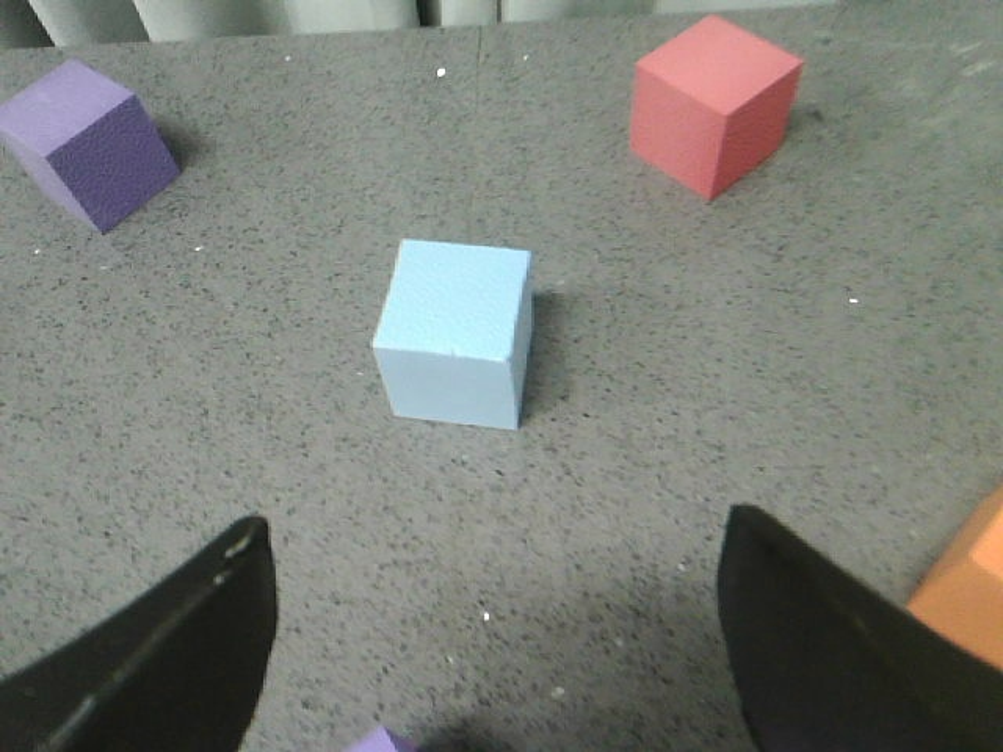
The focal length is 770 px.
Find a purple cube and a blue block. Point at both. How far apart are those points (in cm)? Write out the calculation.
Purple cube: pixel (82, 133), depth ≈ 40.9 cm
Blue block: pixel (450, 343), depth ≈ 31.7 cm
Difference across the image ≈ 22.8 cm
Depth difference = 40.9 - 31.7 = 9.2 cm
Distance = √(difference across the image² + depth difference²) = √(22.8² + 9.2²) = 24.6 cm
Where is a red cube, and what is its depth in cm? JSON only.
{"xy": [715, 90], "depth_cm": 39.1}
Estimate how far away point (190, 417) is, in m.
0.38
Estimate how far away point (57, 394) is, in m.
0.39
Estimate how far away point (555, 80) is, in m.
0.49
